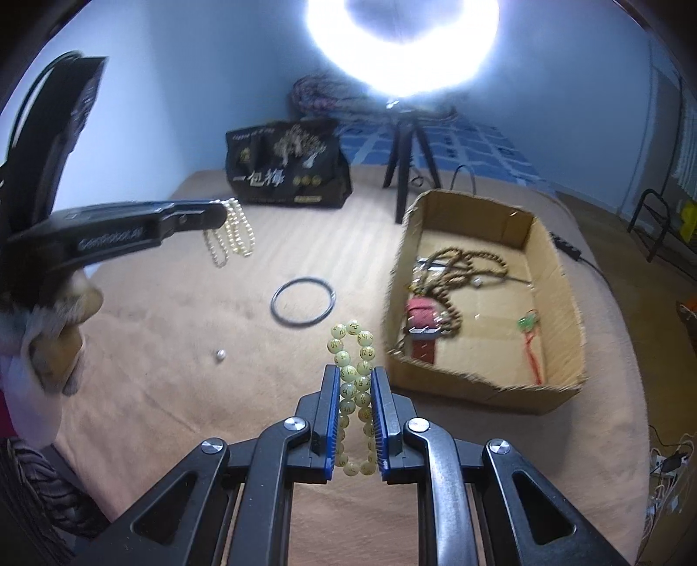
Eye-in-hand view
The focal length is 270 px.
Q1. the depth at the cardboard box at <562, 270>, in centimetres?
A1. Maybe 21.4 cm.

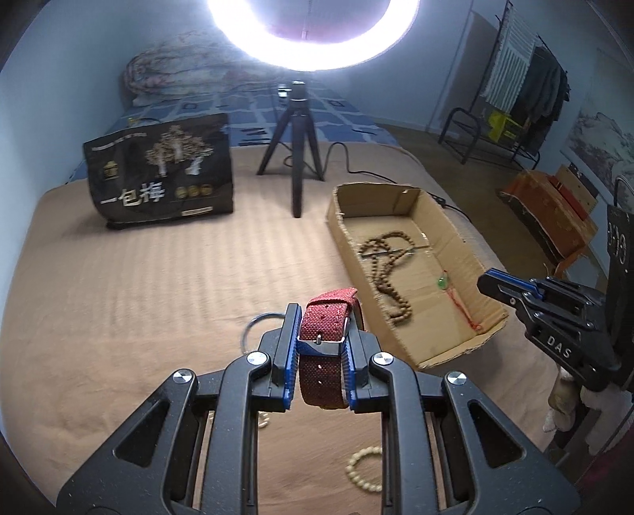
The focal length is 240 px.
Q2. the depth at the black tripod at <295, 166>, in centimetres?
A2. Maybe 34.6 cm.

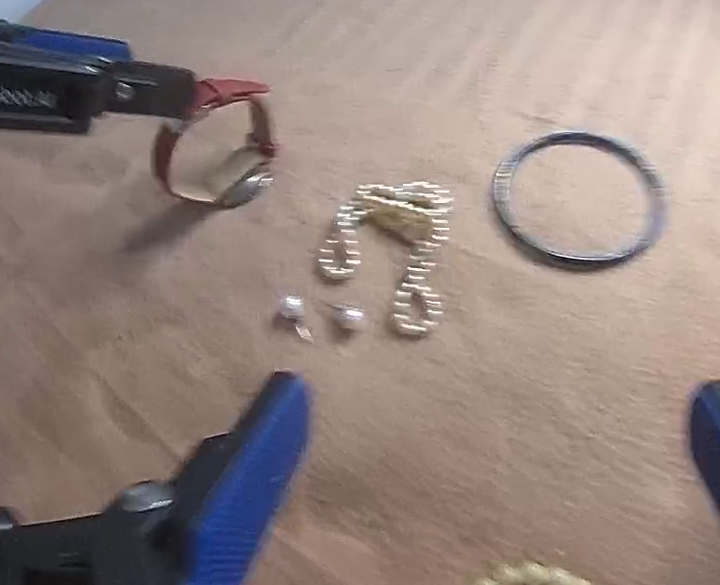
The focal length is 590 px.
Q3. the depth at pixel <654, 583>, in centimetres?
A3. Maybe 15.2 cm.

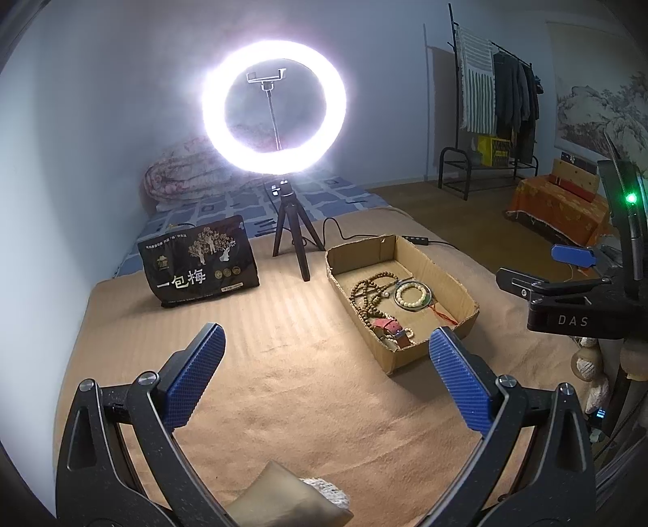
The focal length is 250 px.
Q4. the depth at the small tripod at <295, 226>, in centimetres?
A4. Maybe 50.0 cm.

